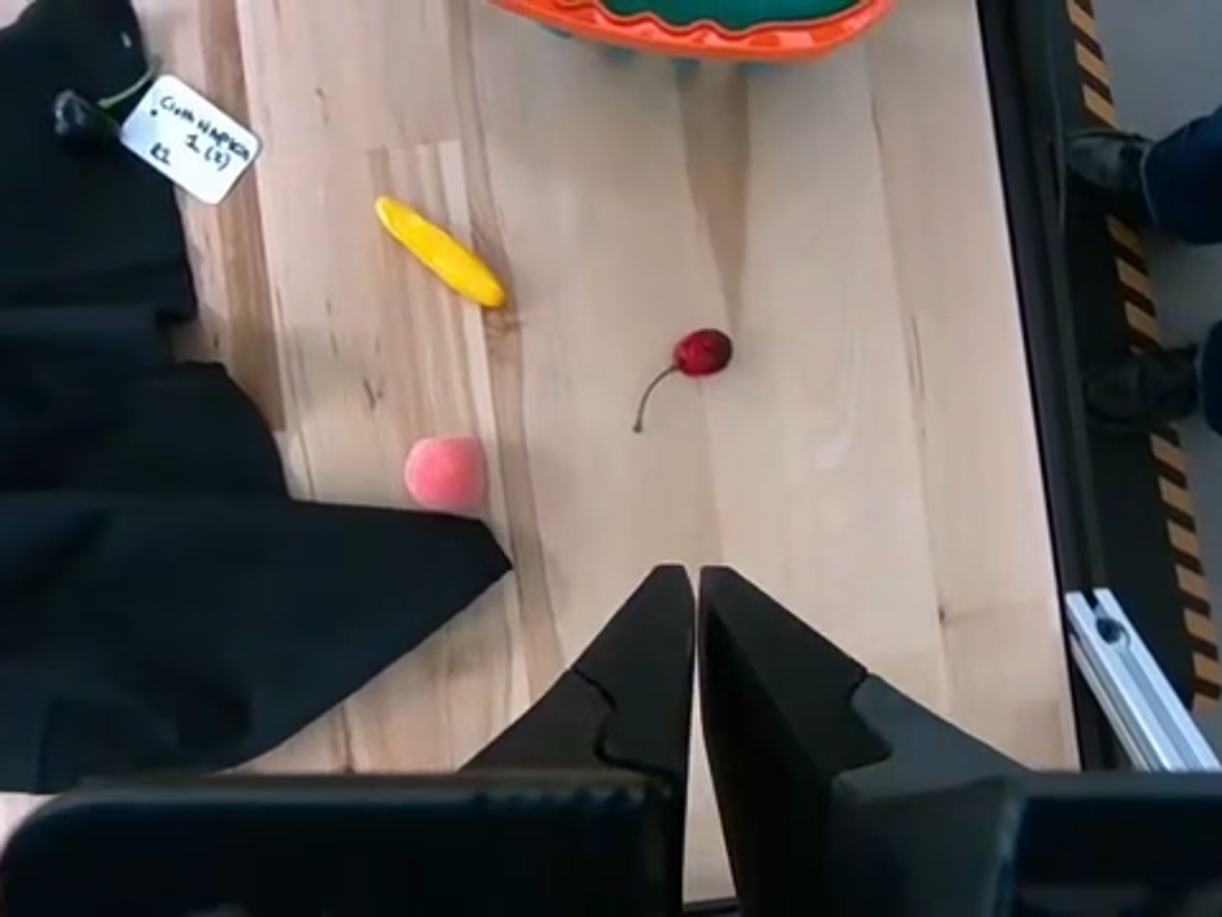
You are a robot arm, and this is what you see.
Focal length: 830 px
The limp black cloth at (98,615) and the pink ball at (449,459) sit about 15 cm from each other.
Measured across, the pink ball comes to 3 cm.
